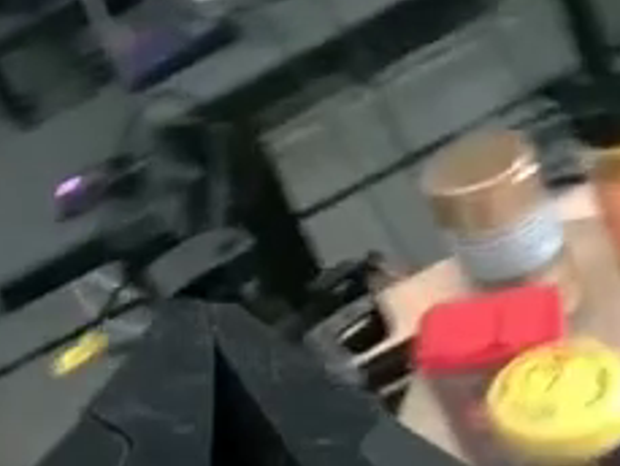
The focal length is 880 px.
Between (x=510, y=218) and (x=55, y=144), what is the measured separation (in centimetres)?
104.7

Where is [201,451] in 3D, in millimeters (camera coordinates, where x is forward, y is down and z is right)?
(69, 17, -9)

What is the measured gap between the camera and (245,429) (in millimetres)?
83

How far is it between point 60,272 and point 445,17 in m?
0.541

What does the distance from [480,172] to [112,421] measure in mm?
448

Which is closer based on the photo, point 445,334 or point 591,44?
point 445,334

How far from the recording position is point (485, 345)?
43.1 centimetres

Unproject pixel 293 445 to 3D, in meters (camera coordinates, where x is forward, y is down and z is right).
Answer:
(0.070, 0.016, -0.002)

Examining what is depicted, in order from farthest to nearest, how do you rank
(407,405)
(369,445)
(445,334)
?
(407,405), (445,334), (369,445)

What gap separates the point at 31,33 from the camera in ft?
10.815

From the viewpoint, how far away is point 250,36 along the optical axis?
1158mm

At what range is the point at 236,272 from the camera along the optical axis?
0.530 meters

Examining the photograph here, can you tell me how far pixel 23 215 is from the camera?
1.176 meters

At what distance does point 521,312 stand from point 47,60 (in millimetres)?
3213

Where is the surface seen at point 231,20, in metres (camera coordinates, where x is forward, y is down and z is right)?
(1.245, -0.304, -0.113)

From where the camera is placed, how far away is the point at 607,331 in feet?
1.713

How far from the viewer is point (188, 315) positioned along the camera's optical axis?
0.328 feet

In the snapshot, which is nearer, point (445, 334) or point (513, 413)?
point (513, 413)

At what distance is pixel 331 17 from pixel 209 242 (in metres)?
0.612

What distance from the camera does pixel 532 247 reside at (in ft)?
1.667

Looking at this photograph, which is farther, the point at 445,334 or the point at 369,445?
the point at 445,334

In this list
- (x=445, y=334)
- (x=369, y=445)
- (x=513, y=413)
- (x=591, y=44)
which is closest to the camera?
(x=369, y=445)

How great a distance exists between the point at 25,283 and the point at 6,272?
32mm
